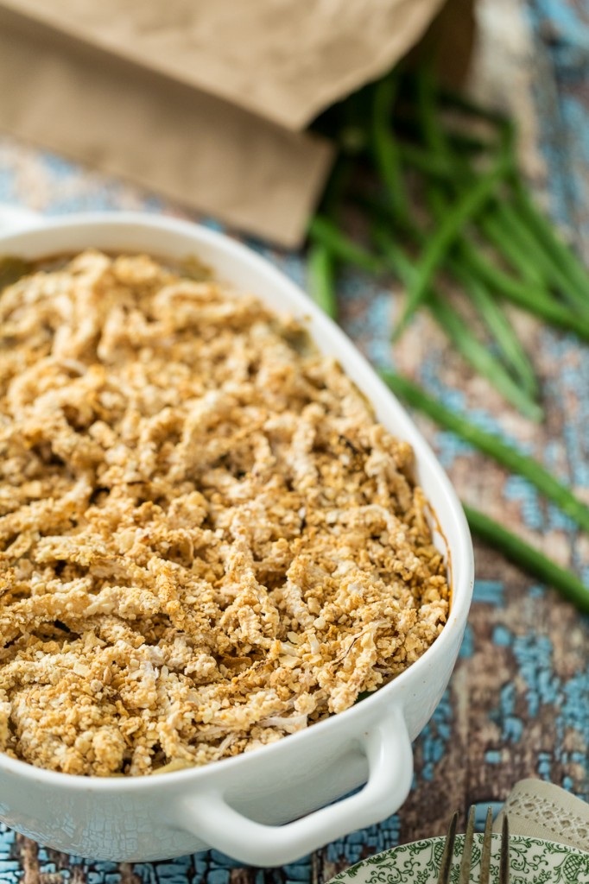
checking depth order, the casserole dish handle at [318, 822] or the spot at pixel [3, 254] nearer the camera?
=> the casserole dish handle at [318, 822]
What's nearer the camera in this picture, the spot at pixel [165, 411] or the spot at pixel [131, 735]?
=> the spot at pixel [131, 735]
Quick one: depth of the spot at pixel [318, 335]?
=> 0.730 meters
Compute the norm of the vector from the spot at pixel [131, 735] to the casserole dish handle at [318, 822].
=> 0.086 meters
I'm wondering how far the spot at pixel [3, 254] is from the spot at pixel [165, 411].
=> 0.134 meters
